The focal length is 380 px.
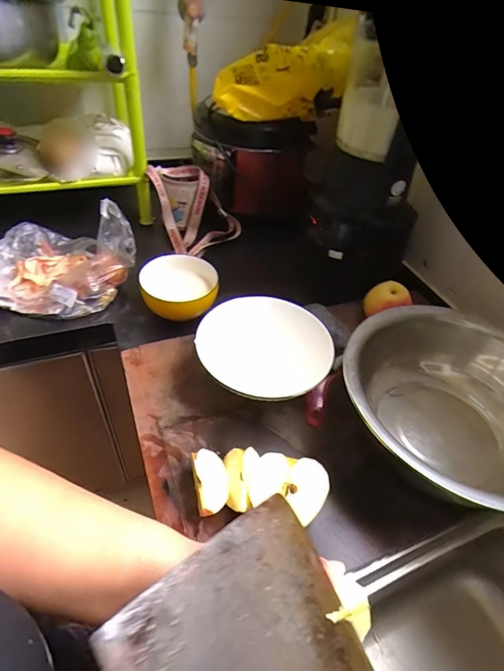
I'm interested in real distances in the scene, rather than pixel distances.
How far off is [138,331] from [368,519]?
1.594ft

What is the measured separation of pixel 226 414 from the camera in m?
0.533

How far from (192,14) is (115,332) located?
68.8cm

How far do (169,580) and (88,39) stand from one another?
77.0 cm

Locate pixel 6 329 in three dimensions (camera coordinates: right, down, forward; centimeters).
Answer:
(-42.4, -1.0, 65.6)

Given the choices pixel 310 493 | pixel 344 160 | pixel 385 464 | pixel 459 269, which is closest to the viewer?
pixel 310 493

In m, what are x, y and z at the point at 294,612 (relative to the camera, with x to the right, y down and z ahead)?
(0.022, 0.144, 0.198)

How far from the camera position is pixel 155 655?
15.4 cm

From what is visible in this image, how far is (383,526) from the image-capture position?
17.56 inches

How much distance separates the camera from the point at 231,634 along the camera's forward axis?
175 mm

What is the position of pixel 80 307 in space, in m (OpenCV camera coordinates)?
(-0.299, -0.050, 0.664)

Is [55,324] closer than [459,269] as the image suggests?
Yes

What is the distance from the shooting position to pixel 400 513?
1.498 feet

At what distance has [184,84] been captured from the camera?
3.570 feet

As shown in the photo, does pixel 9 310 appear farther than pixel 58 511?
Yes

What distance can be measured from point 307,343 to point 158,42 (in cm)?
88.5

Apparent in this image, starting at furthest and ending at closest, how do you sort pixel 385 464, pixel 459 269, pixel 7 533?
pixel 459 269
pixel 385 464
pixel 7 533

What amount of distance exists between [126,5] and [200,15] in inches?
8.78

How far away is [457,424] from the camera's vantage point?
1.789ft

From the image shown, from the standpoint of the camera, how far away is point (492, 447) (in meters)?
0.515

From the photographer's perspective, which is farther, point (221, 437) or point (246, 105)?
point (246, 105)

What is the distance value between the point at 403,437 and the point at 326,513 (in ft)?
0.569

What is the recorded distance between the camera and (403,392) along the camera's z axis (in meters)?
0.585
